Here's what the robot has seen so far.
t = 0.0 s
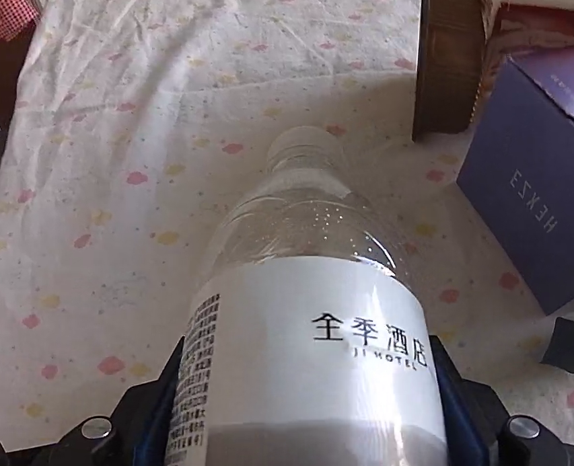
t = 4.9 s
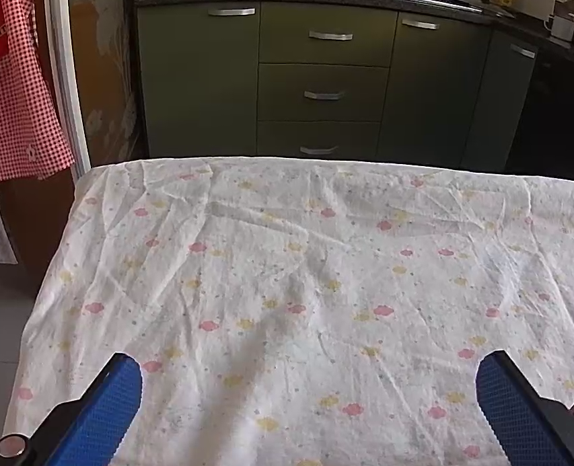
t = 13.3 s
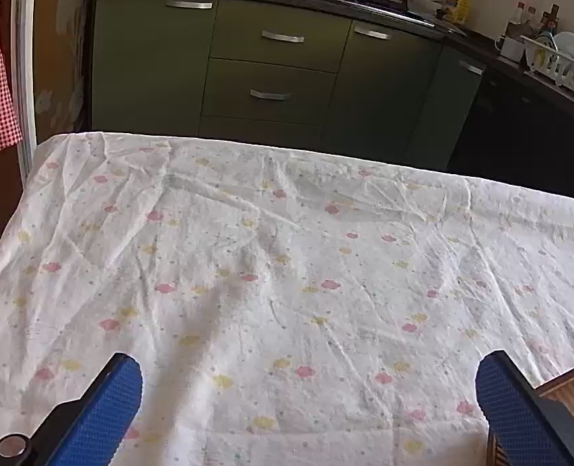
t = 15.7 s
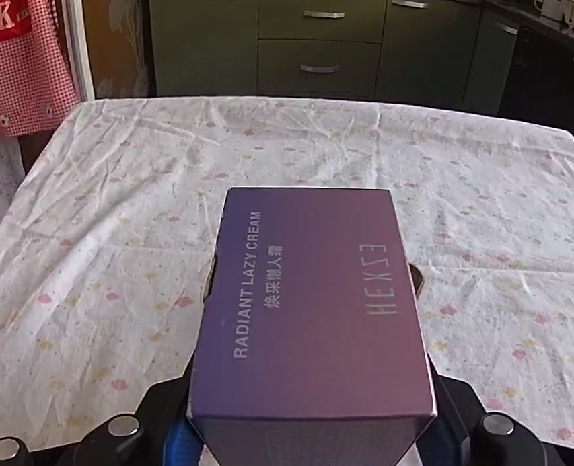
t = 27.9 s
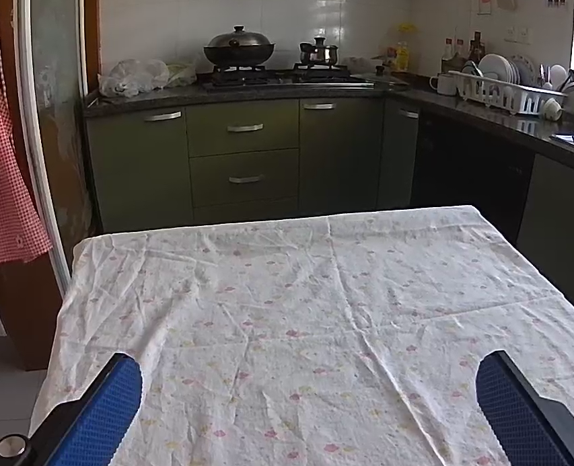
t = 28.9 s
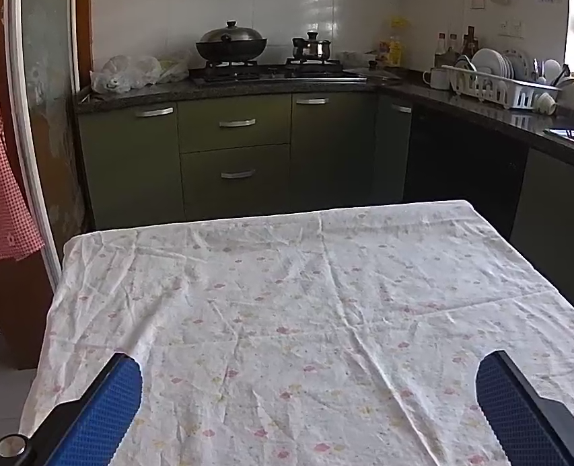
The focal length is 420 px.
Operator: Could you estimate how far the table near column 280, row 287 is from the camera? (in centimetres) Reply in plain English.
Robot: The table near column 280, row 287 lies at roughly 48.0cm from the camera.
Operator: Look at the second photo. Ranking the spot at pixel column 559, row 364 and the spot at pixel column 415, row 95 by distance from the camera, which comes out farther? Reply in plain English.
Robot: Comparing how far the spot at pixel column 559, row 364 and the spot at pixel column 415, row 95 are from the camera, the farther is the spot at pixel column 415, row 95.
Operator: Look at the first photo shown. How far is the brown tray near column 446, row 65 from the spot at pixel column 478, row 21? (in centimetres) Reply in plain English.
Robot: The brown tray near column 446, row 65 and the spot at pixel column 478, row 21 sit about 2.9cm from each other.
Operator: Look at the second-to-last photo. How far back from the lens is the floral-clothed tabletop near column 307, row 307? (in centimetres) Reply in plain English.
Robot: The camera sees the floral-clothed tabletop near column 307, row 307 at a depth of 45.5cm.
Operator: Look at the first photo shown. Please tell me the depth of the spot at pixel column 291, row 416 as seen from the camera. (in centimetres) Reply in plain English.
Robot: Measured from the camera, the spot at pixel column 291, row 416 is 6.8cm away.
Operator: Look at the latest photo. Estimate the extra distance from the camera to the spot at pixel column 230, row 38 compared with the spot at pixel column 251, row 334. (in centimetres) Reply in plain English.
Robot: From the camera, the spot at pixel column 230, row 38 is more distant than the spot at pixel column 251, row 334 by 119.7cm.
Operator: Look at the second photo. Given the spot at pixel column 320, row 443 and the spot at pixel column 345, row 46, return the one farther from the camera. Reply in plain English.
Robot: Comparing the spot at pixel column 345, row 46 and the spot at pixel column 320, row 443, the more distant object is the spot at pixel column 345, row 46.
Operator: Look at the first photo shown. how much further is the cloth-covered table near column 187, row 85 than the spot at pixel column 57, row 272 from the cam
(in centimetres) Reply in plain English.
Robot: The range offset of the cloth-covered table near column 187, row 85 beyond the spot at pixel column 57, row 272 is 5.6cm.
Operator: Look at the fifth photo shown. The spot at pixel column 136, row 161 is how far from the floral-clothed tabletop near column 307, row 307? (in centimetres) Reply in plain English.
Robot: Measured point to point, the floral-clothed tabletop near column 307, row 307 and the spot at pixel column 136, row 161 are 134.6cm apart.
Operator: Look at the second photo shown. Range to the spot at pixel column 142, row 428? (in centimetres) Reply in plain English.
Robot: Looking through the camera, the spot at pixel column 142, row 428 is about 16.5cm away.
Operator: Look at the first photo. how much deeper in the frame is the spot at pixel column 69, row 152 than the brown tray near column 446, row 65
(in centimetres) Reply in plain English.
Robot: Seen from the camera, the spot at pixel column 69, row 152 lies further off than the brown tray near column 446, row 65 by about 5.3cm.
